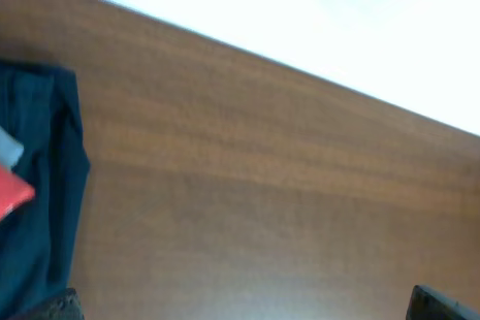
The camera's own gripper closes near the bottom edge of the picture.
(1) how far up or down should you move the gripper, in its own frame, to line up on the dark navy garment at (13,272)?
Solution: 85 mm down
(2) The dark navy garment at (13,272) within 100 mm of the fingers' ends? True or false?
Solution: false
